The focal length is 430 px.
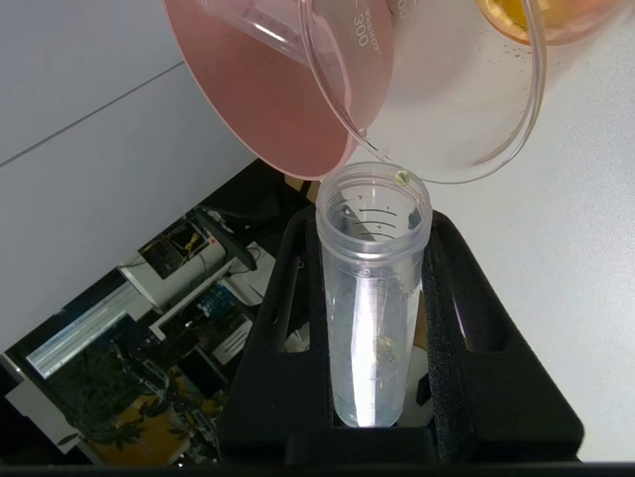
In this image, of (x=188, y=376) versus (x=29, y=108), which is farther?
(x=188, y=376)

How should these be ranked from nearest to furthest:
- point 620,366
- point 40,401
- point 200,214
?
point 620,366, point 200,214, point 40,401

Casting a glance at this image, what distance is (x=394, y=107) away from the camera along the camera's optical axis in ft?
0.95

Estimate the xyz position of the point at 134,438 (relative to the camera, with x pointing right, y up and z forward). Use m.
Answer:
(-1.135, -1.241, 2.696)

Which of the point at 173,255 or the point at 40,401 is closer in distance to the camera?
the point at 173,255

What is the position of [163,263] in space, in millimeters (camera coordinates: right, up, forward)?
(-887, -142, 2496)

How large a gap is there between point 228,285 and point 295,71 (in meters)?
2.30

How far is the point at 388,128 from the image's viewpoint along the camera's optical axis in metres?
0.31

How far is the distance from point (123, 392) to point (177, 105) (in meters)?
2.65

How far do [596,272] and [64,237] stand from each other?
1.791 ft

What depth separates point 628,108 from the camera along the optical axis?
182 mm

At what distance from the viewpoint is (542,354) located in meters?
0.34

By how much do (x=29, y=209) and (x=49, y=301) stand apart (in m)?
0.26

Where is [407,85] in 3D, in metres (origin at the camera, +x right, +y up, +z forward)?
(0.058, 0.098, 0.269)

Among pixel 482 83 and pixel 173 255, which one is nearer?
pixel 482 83

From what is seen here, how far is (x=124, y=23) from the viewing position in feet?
1.11

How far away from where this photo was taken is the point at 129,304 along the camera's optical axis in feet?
8.66

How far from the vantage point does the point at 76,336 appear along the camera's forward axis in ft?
8.56

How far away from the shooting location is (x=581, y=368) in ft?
1.04

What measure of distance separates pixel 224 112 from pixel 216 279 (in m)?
2.35

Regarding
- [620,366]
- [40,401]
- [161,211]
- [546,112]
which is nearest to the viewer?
[546,112]

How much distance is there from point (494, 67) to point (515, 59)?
0.043 feet

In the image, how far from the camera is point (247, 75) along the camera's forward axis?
0.30 m
